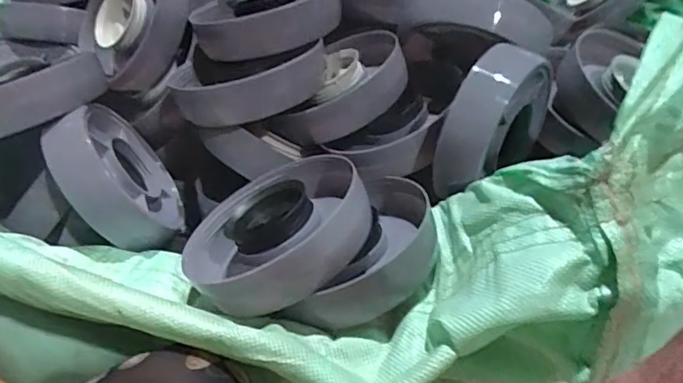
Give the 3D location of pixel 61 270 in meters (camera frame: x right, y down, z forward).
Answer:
(-0.194, 0.055, 0.378)

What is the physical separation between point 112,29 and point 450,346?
551 millimetres

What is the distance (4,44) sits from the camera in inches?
26.37

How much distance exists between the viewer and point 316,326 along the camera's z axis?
0.415 meters

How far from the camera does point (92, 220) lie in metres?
0.501

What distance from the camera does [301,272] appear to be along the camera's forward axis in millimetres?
403

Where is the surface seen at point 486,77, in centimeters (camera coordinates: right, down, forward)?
(11.9, -9.3, 44.4)

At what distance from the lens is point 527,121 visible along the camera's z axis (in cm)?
51.4

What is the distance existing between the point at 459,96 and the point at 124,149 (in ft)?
1.181

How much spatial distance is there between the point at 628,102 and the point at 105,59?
1.788 feet

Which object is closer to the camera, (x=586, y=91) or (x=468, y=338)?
(x=468, y=338)

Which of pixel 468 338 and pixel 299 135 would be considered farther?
pixel 299 135

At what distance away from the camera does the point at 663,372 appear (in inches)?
17.91

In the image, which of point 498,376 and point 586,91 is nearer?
point 498,376

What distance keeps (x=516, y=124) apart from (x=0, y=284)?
43.7 cm

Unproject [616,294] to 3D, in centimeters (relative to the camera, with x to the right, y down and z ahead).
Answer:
(16.4, 6.1, 32.4)

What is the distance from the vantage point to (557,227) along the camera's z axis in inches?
14.42

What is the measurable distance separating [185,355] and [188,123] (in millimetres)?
313

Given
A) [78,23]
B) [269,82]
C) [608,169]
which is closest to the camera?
[608,169]

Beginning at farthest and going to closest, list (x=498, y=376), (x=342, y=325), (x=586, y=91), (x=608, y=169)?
(x=586, y=91)
(x=342, y=325)
(x=498, y=376)
(x=608, y=169)

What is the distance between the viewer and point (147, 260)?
20.24 inches

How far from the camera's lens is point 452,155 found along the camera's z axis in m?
0.470

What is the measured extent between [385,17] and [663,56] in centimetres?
31.4
